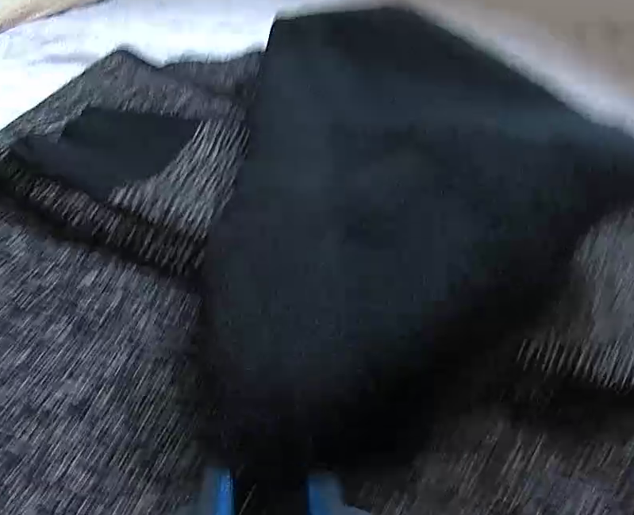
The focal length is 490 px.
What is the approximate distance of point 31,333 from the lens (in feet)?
0.452

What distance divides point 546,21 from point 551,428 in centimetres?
83.6

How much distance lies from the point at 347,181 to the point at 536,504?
0.120 metres

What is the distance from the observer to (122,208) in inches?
7.16

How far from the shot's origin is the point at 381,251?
0.147 m

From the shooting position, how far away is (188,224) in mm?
172

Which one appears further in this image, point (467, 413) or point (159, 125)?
point (159, 125)

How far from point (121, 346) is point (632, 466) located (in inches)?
6.70

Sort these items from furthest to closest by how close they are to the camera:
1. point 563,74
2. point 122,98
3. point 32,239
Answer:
point 563,74, point 122,98, point 32,239

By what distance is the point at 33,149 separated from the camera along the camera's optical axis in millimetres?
205

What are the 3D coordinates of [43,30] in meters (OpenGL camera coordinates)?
(-0.302, 0.282, -0.462)

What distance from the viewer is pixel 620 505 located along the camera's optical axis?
11.5 centimetres

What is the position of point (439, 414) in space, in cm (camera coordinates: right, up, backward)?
(3.8, -4.7, -14.1)

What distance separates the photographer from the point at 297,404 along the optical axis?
0.115m

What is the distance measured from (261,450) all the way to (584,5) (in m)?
0.900

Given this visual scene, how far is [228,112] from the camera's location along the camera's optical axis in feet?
0.813

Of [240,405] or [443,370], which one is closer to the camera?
[240,405]

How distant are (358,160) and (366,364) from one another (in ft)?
0.270

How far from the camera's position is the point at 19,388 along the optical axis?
122 mm

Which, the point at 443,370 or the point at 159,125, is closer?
the point at 443,370

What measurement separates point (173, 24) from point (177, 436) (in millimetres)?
454

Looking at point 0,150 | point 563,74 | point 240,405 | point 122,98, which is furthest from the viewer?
point 563,74

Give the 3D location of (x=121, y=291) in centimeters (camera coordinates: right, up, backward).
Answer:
(-6.6, -1.0, -15.6)
